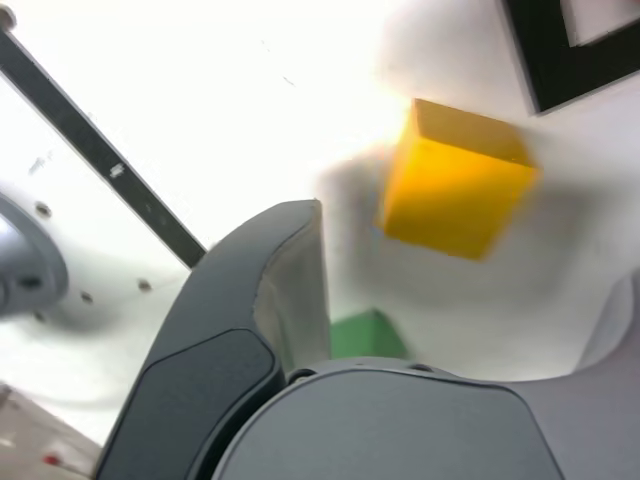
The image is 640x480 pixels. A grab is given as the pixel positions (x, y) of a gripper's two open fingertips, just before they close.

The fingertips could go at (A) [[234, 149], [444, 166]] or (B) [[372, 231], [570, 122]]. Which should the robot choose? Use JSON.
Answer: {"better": "B", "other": "finger_hits_object"}

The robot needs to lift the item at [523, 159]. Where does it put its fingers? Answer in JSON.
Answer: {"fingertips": [[335, 159], [557, 180]]}

